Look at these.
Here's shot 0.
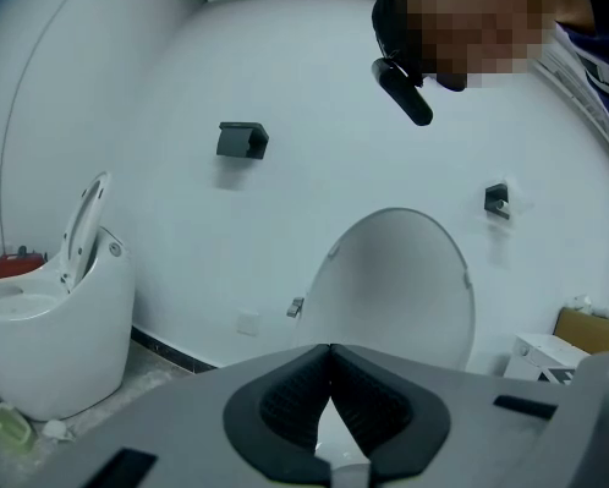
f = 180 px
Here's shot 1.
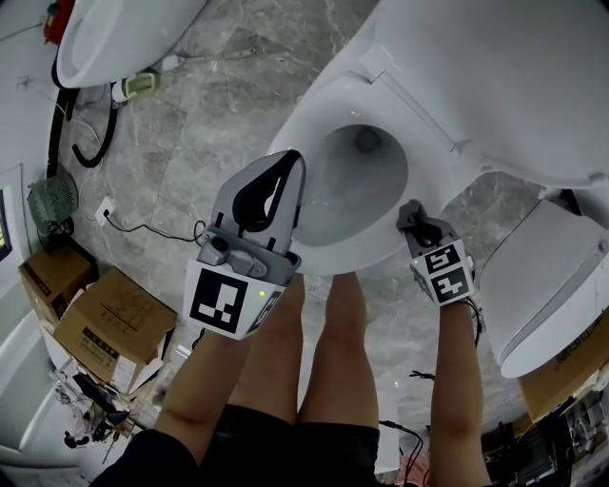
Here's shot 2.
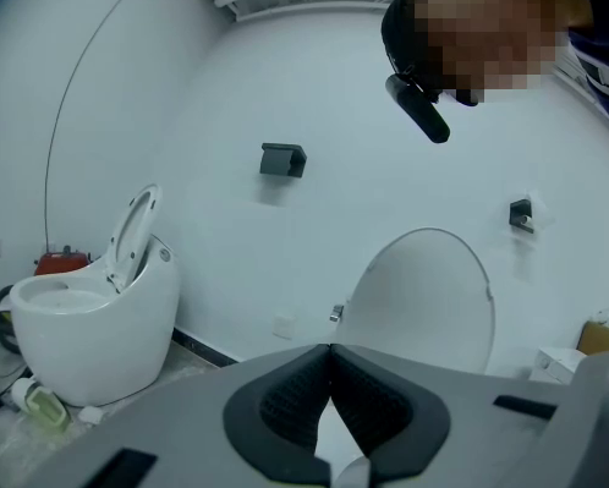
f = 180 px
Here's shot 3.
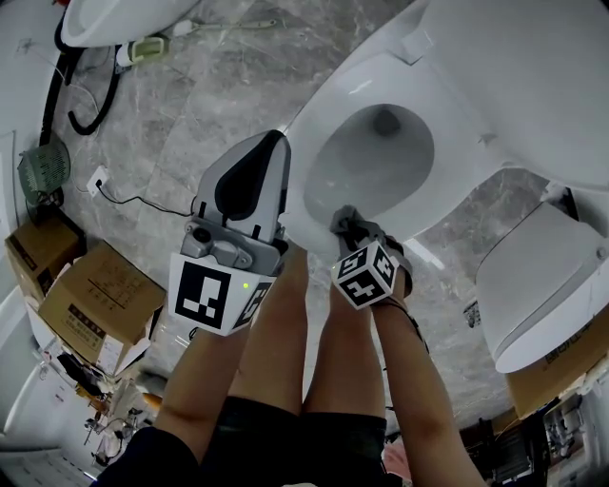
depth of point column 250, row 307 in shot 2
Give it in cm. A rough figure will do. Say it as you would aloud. eighty-six centimetres
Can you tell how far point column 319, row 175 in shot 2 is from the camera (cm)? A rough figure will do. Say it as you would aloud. eighty-three centimetres
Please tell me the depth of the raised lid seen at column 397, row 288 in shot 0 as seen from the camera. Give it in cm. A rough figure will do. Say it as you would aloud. thirty-five centimetres
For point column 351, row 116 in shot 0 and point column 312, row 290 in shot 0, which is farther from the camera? point column 351, row 116 in shot 0
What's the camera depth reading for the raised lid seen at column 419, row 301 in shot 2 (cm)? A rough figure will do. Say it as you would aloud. thirty-eight centimetres
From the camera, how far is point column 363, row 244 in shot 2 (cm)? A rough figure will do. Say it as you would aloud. seventy-five centimetres
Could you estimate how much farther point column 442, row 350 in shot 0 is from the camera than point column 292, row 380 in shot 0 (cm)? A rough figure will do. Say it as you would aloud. twenty-three centimetres
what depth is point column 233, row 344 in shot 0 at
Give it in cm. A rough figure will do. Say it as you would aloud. seventy-five centimetres
